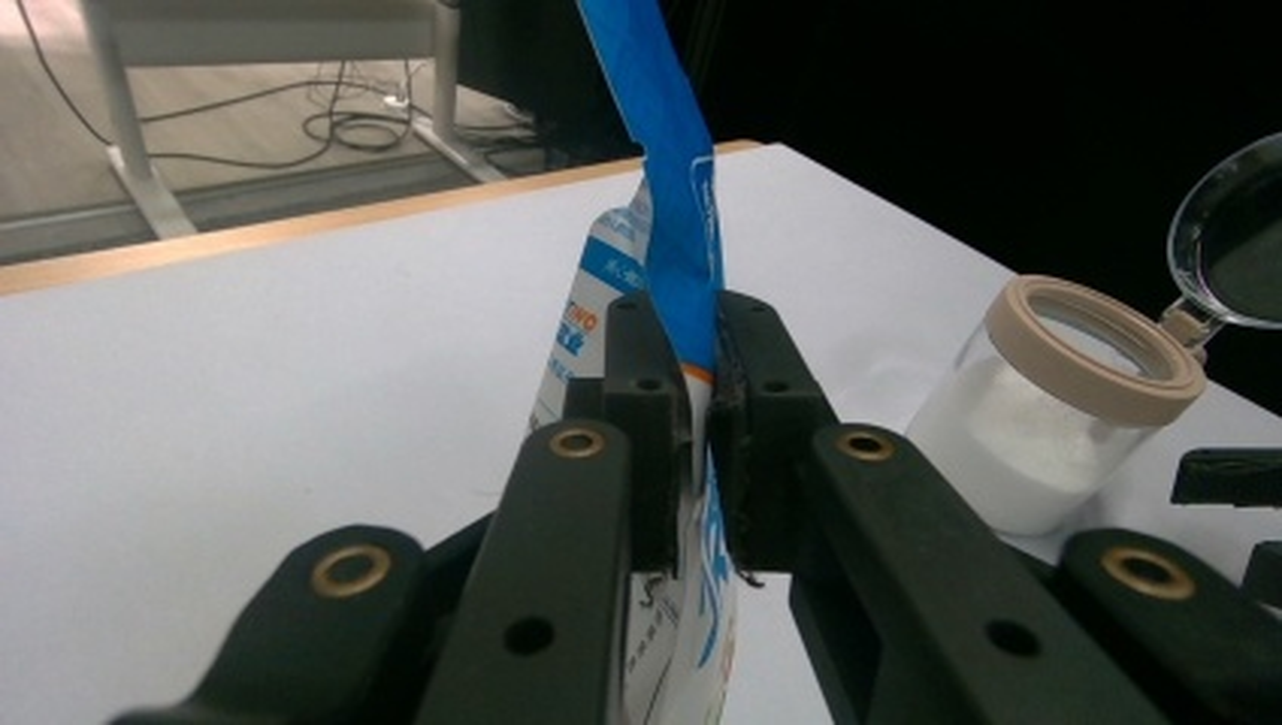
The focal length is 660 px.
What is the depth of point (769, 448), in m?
0.084
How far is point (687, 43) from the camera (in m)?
1.480
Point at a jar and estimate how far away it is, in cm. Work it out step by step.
Location: (1074, 379)
Opposite edges: (980, 330), (1117, 466)
Size in pixels = √((1117 - 980)² + (466 - 330)²) = 193 px
True size ≈ 7.6 cm
Depth = focal length × true size / size in pixels = 660 × 7.6 / 193 = 26.0 cm
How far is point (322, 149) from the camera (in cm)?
176.8
